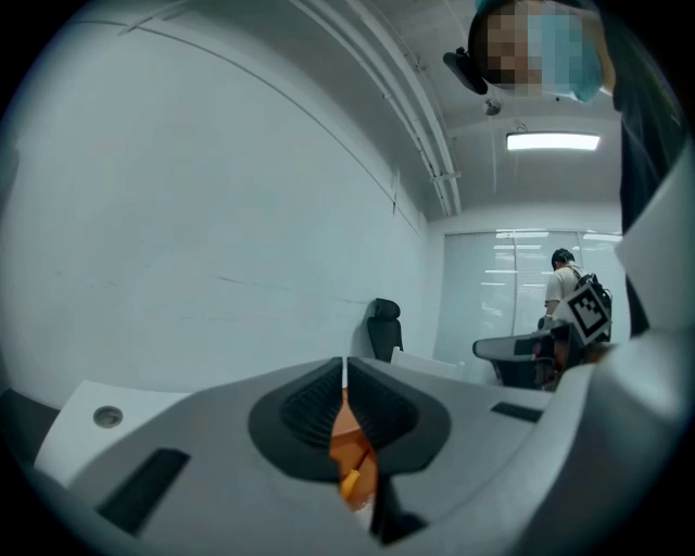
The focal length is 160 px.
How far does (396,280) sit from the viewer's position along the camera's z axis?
63.74 inches

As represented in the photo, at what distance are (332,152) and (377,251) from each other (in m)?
0.807

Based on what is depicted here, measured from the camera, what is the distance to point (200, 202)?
1.484ft

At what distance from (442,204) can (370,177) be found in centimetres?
154.0

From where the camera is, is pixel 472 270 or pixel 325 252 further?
pixel 472 270

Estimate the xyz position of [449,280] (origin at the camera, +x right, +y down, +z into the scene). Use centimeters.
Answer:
(155.9, 4.0, 223.7)

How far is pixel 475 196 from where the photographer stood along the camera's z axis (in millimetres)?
2129

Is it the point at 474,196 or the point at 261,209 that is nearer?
the point at 261,209

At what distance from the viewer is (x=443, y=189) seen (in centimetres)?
181.9

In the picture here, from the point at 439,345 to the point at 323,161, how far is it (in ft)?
8.572

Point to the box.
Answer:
(346,440)

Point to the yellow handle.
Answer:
[350,485]

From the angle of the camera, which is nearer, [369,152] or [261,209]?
[261,209]

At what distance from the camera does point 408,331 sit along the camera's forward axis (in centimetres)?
194.3

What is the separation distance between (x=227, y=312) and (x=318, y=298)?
45.9cm

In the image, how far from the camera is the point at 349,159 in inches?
41.10

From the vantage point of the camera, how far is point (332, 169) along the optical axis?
0.933 meters

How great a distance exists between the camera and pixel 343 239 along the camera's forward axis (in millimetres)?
1027

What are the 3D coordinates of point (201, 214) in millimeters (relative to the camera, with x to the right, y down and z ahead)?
(-525, -233, 461)
